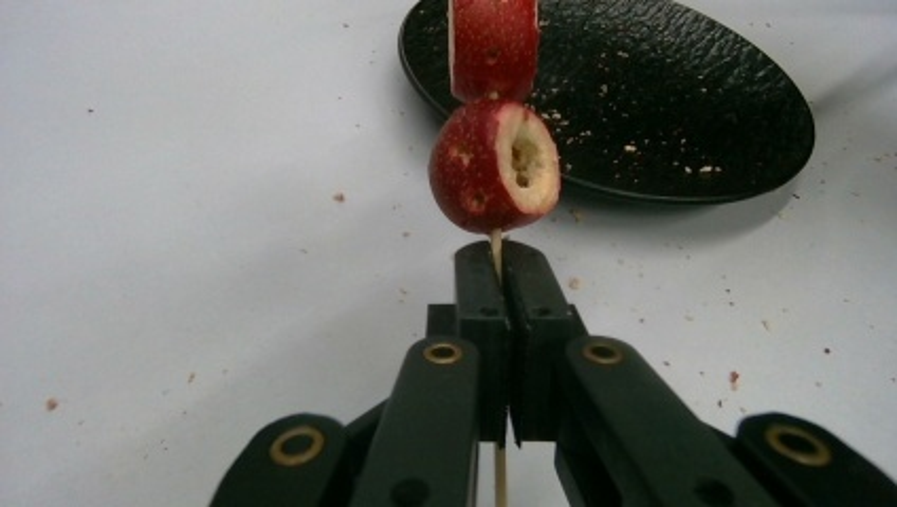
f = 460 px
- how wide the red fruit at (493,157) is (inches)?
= 1.0
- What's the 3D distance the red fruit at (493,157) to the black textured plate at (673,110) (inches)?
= 7.9
